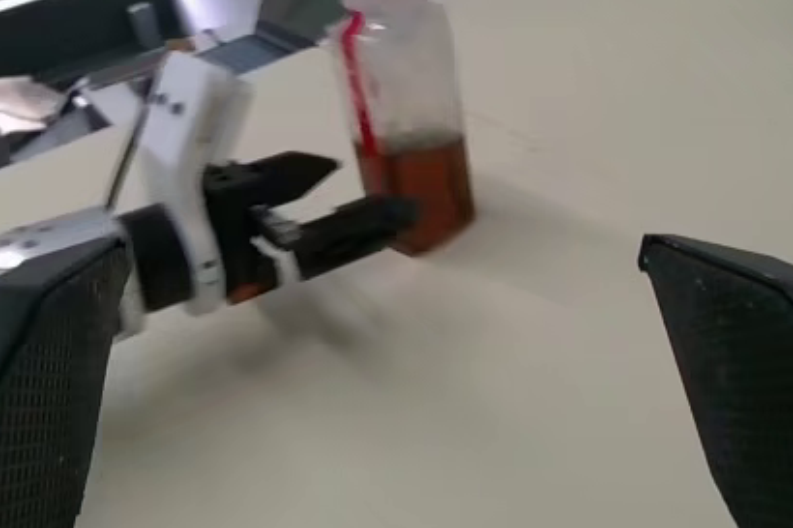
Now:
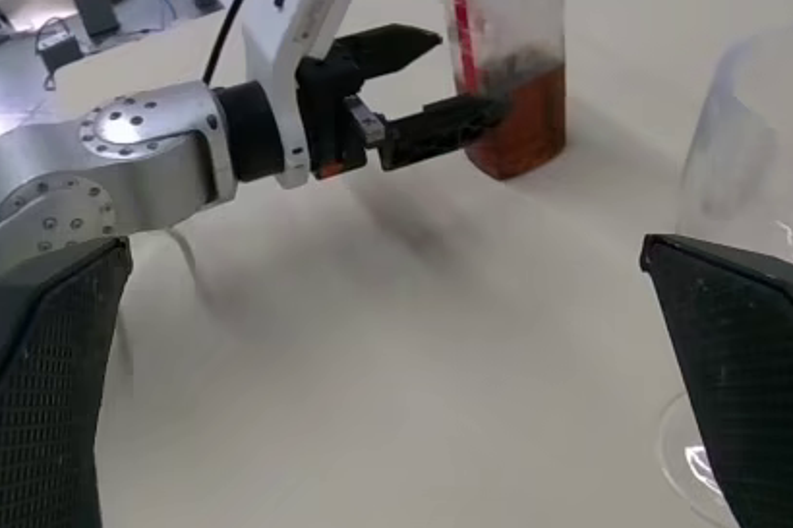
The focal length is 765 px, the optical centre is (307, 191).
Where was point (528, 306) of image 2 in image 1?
[463, 372]
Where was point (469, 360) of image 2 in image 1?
[408, 435]
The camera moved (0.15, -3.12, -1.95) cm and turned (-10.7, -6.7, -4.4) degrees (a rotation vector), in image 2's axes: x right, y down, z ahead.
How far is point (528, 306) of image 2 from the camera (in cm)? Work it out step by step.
Same point in image 1: (463, 372)
Lens distortion: small
Corrected for the turn = (463, 372) rotated by (10.7, 6.7, 4.4) degrees = (544, 244)
Parallax in y = 244 - 306 = -62 px
Pixels from centre = 244 - 191 = 53 px
Depth = (focal length · move down - pixels from centre · move ahead) / parallax = (765 · (-3.12) - 53 · (-1.95)) / (-62) = (-2386.8 - (-103.35)) / (-62) = -2283.45 / (-62) = 36.8 cm
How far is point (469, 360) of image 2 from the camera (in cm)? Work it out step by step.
Same point in image 1: (408, 435)
Lens distortion: small
Corrected for the turn = (408, 435) rotated by (10.7, 6.7, 4.4) degrees = (481, 298)
Parallax in y = 298 - 360 = -62 px
Pixels from centre = 298 - 191 = 107 px
Depth = (focal length · move down - pixels from centre · move ahead) / parallax = (765 · (-3.12) - 107 · (-1.95)) / (-62) = (-2386.8 - (-208.65)) / (-62) = -2178.15 / (-62) = 35.1 cm
